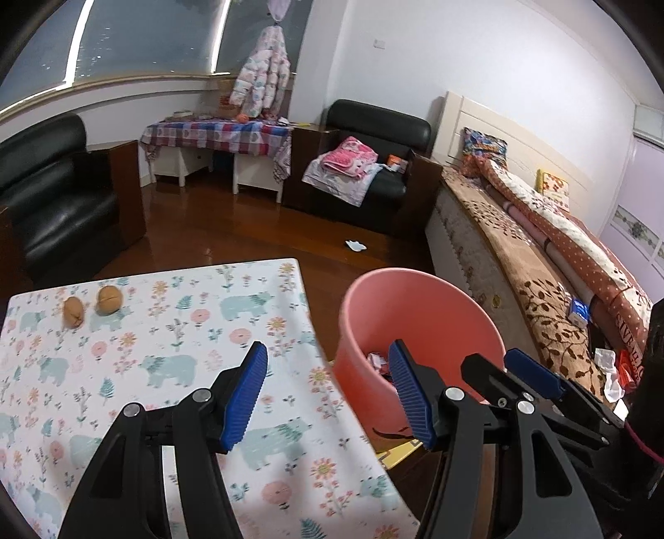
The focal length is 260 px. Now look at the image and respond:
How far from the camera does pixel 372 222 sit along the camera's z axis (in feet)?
4.892

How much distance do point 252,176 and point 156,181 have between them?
0.992m

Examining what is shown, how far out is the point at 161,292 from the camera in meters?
0.270

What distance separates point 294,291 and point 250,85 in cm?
173.8

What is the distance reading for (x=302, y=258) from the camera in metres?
1.224

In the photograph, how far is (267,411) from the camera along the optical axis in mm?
202

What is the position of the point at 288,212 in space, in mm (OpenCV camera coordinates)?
(-265, -439, 1566)

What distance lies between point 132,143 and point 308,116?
4.553ft

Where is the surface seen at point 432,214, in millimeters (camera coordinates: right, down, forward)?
(600, -391, 1386)

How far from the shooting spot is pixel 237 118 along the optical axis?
1.395 m

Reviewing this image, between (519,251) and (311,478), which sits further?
(519,251)

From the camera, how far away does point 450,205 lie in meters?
1.118

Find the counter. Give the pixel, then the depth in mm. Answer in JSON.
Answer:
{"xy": [174, 331], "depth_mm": 240}

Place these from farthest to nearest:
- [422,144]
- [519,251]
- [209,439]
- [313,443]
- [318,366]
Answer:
[422,144] → [519,251] → [318,366] → [313,443] → [209,439]

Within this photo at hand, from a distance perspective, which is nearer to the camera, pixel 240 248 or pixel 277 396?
pixel 277 396

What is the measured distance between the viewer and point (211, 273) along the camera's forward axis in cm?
30.9

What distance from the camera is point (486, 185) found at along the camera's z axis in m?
1.251

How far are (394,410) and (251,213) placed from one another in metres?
1.499
